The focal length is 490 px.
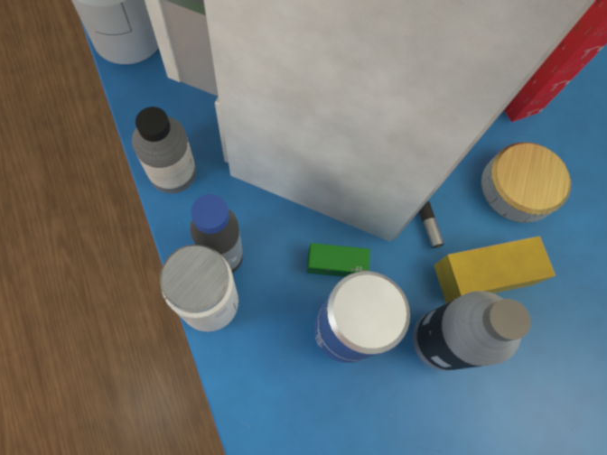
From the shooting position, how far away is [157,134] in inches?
17.49

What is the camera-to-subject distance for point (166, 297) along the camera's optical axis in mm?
389

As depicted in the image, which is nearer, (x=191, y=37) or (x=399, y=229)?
(x=191, y=37)

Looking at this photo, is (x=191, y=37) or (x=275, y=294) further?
(x=275, y=294)

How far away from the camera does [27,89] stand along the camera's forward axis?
1.43 meters

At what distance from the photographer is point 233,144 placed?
18.94 inches

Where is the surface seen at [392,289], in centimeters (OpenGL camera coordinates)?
(7.1, -5.0, -40.2)

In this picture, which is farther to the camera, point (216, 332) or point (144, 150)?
point (216, 332)

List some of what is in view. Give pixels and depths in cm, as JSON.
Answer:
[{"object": "can", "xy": [526, 182], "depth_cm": 54.1}, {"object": "bottle", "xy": [163, 151], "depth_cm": 46.5}, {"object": "block", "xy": [494, 268], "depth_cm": 49.9}]

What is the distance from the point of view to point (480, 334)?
39.2 centimetres

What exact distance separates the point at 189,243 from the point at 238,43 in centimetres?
25.2

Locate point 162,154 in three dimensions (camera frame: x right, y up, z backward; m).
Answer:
(-0.136, 0.070, -0.466)

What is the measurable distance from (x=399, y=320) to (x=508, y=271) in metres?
0.17

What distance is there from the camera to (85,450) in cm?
113.1

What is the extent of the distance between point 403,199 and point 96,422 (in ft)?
3.41

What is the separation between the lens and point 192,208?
15.61 inches

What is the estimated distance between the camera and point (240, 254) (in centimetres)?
49.6

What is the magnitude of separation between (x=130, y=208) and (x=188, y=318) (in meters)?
1.00
